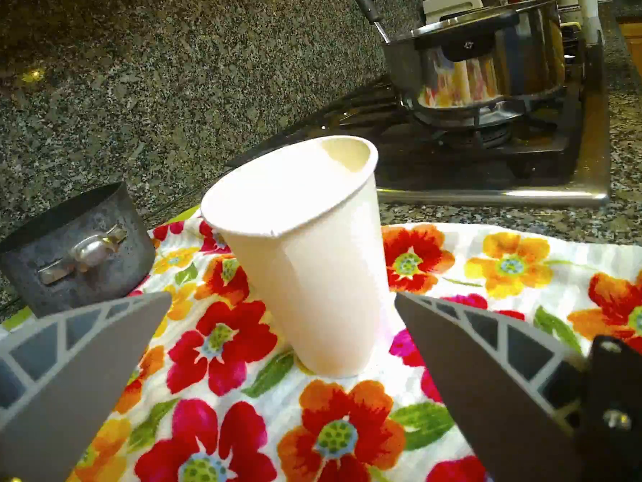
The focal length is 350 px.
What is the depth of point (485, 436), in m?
0.066
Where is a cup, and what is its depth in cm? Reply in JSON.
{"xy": [315, 288], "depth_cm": 14.6}
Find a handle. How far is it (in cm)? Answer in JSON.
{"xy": [98, 246], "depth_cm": 30.5}
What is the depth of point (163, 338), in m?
0.258
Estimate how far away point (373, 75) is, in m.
0.983
